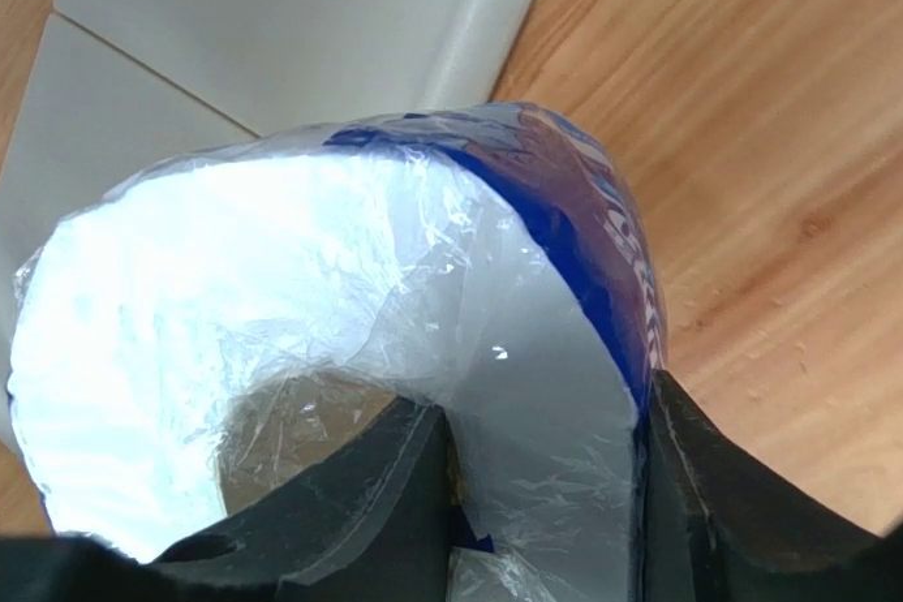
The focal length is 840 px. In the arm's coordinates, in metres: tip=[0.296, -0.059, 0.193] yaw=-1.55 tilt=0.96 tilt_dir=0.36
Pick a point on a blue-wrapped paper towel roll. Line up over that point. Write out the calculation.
Blue-wrapped paper towel roll: pixel (304, 249)
Spot straight below the gripper: (754, 329)
Offset right in the picture ~ -0.015 m
Offset up in the picture ~ 0.022 m
Picture right, in the arm's axes = (cos(yaw), sin(yaw)) = (cos(-1.55), sin(-1.55)) = (0.021, -1.000)
Picture up, in the arm's axes = (-sin(yaw), cos(yaw)) = (1.000, 0.021)
Move = offset right * picture right + offset up * picture up = -0.015 * (0.021, -1.000) + 0.022 * (1.000, 0.021) = (0.022, 0.015) m
Goal = tip + move = (0.296, -0.059) + (0.022, 0.015) = (0.318, -0.044) m
Distance to move = sqrt(0.022**2 + 0.015**2) = 0.027 m
Already lined up (within 0.02 m)? 0.027 >= 0.02, so no
